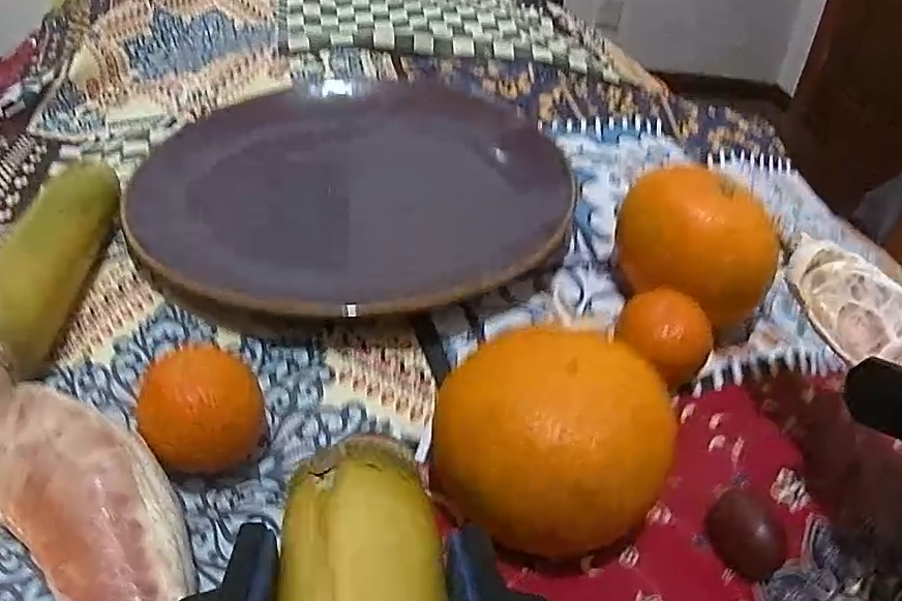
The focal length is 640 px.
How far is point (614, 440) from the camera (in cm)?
13.6
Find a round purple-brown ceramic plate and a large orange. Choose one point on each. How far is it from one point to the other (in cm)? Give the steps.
Round purple-brown ceramic plate: at (327, 198), depth: about 26.5 cm
Large orange: at (551, 421), depth: about 13.8 cm
Gap across the image: about 10.5 cm
Depth gap = 26.5 - 13.8 = 12.7 cm
Straight-line distance = sqrt(gap across the image^2 + depth gap^2) = sqrt(10.5^2 + 12.7^2) = 16.5 cm
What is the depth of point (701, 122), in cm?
36.3
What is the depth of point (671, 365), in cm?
18.7
